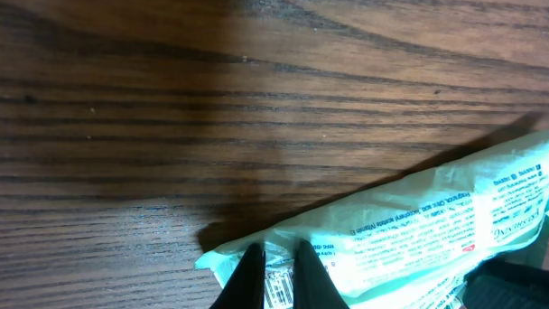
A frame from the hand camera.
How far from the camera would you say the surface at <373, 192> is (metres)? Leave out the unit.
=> 0.102
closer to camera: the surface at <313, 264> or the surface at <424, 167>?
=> surface at <313, 264>
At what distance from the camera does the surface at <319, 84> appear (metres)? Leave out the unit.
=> 0.082
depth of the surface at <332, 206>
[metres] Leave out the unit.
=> 0.100
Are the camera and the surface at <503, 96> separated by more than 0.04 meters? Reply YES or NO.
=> YES
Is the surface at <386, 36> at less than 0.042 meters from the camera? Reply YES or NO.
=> NO
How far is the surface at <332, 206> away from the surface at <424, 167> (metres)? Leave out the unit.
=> 0.038
